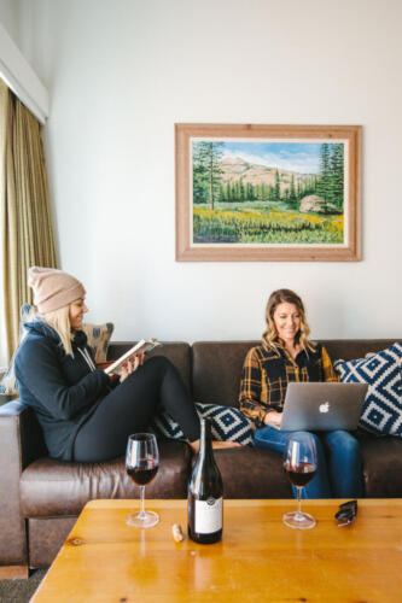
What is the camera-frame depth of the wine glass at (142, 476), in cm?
107.5
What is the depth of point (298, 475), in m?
1.069
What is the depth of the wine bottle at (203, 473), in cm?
102.7
